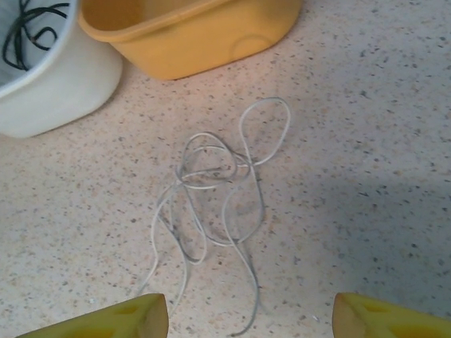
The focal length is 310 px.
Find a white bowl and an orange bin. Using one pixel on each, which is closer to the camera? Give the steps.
White bowl: at (72, 77), depth: about 22.8 cm
Orange bin: at (174, 39), depth: about 20.2 cm
Comparison: 20.2 < 22.8
Answer: orange bin
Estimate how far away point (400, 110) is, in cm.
19.0
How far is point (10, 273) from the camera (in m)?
0.25
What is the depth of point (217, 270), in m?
0.20
